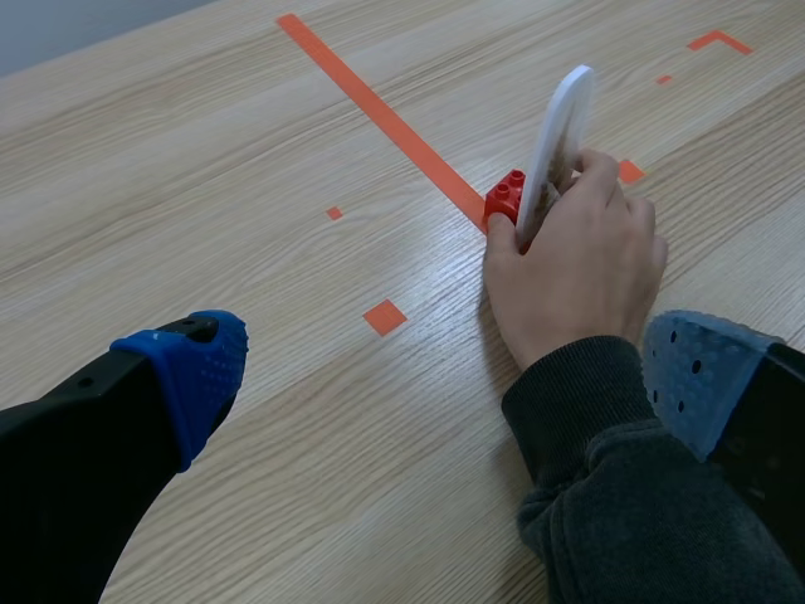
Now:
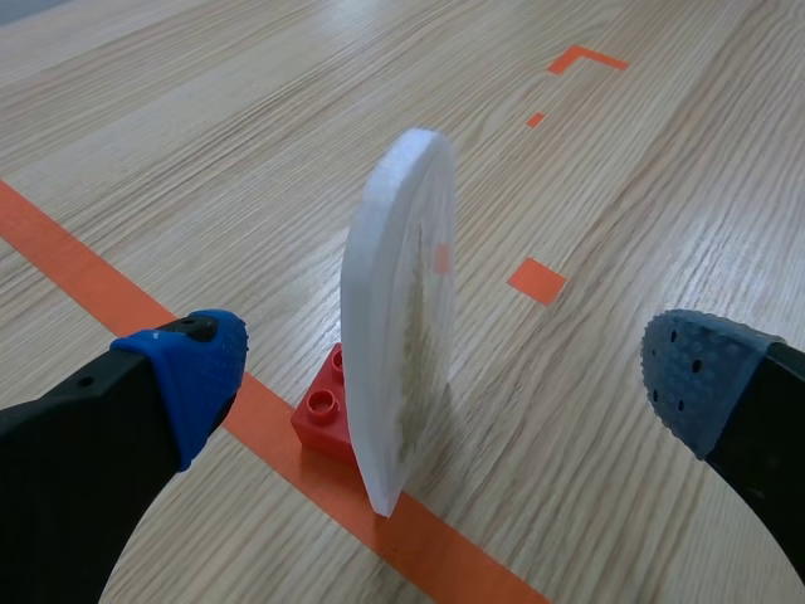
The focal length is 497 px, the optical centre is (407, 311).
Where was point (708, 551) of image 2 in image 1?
[668, 302]
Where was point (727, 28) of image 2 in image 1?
out of view
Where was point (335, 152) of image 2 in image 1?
[526, 77]
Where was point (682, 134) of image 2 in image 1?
[767, 107]
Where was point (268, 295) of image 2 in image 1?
[477, 146]
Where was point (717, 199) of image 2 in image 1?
[768, 152]
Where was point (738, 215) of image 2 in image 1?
[777, 164]
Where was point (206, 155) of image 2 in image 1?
[450, 65]
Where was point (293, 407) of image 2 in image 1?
[482, 197]
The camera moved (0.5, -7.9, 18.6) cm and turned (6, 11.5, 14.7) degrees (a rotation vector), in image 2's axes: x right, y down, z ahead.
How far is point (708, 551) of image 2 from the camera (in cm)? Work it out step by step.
In image 1: (668, 302)
Lens distortion: small
With the camera's turn undone = (668, 302) rotated by (-6, -11.5, -14.7) degrees = (549, 304)
Parallax in y = 304 - 551 = -247 px
Pixels from centre = 304 - 311 = -7 px
Depth = (focal length * move down - pixels from centre * move ahead) / parallax = (497 * (-7.9) - (-7) * 18.6) / (-247) = (-3926.3 - (-130.2)) / (-247) = -3796.1 / (-247) = 15.4 cm
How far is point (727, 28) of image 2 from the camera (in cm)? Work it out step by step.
In image 1: out of view, so can't triangulate
Depth ≈ 35.7 cm
